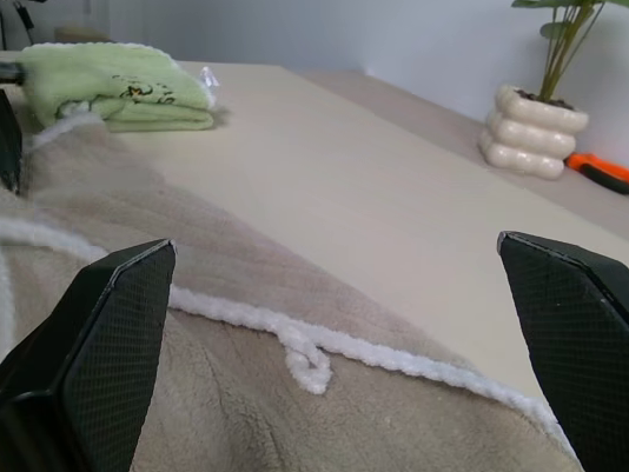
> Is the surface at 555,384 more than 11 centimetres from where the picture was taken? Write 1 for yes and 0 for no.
0
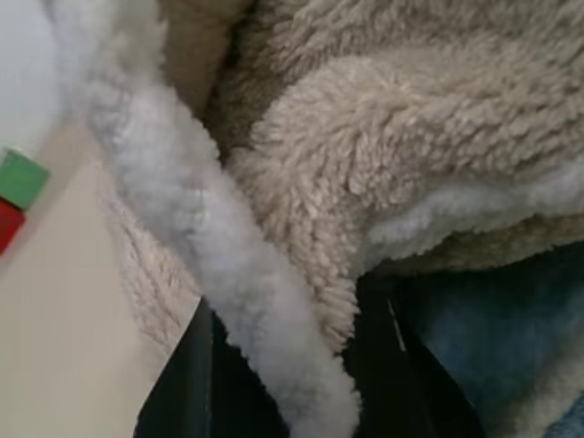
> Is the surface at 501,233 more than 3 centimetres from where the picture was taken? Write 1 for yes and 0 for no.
1
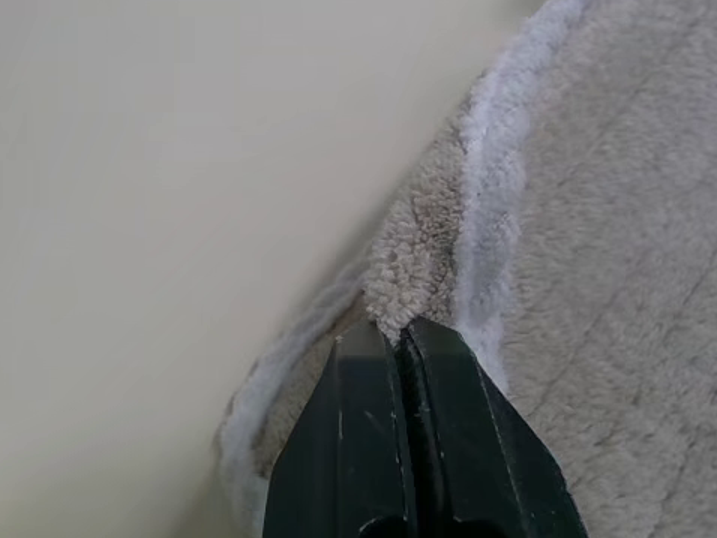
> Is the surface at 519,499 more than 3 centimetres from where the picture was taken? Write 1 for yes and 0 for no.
1
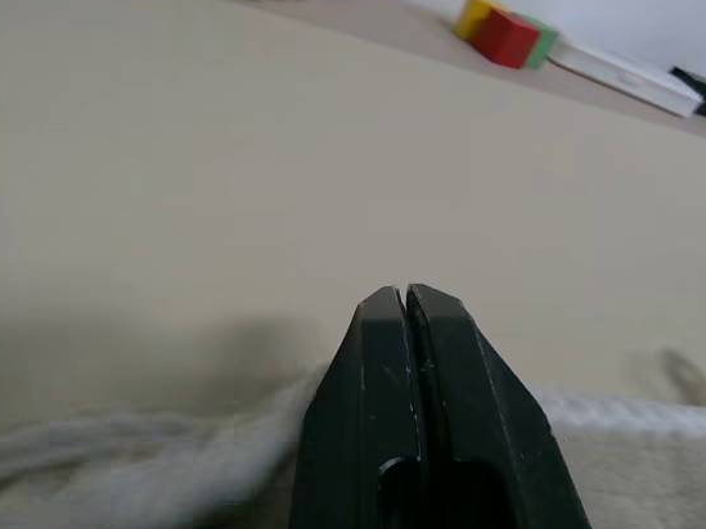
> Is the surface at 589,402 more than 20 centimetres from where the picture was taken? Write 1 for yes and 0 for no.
0
